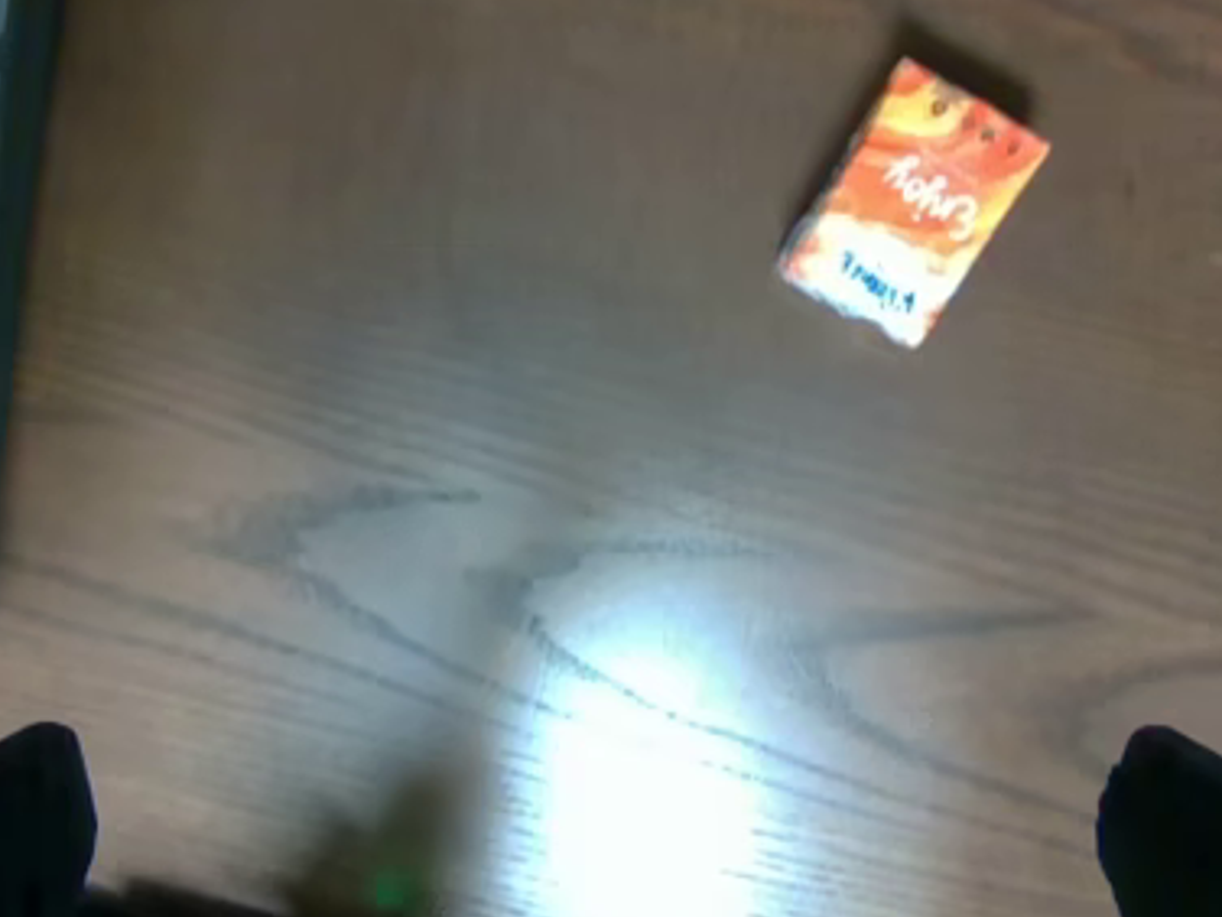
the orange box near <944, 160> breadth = 0.048 m
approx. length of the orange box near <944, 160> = 0.073 m
